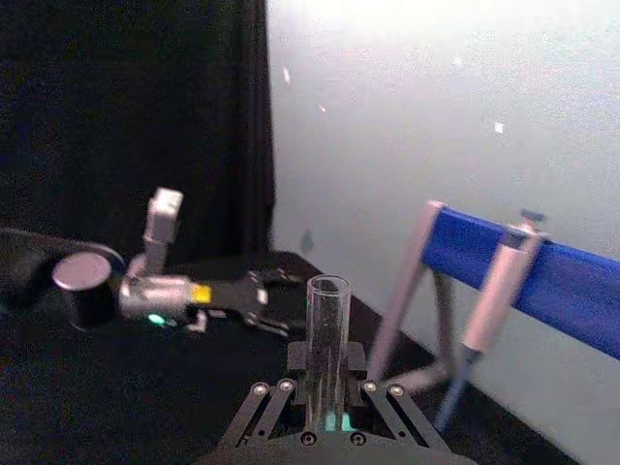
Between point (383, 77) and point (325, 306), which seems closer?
point (325, 306)

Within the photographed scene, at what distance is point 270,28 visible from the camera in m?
1.00

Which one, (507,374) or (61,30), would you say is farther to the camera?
(61,30)

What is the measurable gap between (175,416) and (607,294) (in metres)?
0.47

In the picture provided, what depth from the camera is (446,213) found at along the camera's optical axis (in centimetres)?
43.5

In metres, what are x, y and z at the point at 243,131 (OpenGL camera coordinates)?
(-0.178, 0.282, -1.058)

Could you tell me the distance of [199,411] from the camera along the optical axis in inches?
18.86

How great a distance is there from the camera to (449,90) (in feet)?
1.77

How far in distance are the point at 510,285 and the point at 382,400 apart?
0.26m

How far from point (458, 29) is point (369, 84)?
0.20 metres

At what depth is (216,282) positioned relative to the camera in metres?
0.50

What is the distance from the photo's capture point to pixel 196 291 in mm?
481

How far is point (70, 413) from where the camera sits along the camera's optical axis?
468 millimetres

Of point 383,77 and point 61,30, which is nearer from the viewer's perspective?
point 383,77

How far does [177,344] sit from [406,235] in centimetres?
42.1

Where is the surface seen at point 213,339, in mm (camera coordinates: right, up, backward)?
(-156, -177, -632)

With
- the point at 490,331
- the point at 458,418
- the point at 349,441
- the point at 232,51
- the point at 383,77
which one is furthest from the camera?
the point at 232,51

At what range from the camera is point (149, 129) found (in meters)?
0.94

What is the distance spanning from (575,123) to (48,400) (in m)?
0.71

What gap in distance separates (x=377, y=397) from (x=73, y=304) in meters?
0.42

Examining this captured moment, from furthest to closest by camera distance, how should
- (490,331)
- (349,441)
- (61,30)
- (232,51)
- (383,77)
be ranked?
(232,51), (61,30), (383,77), (490,331), (349,441)

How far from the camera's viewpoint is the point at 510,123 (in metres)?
0.47

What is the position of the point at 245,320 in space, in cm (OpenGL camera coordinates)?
(-7.6, -10.7, -46.5)
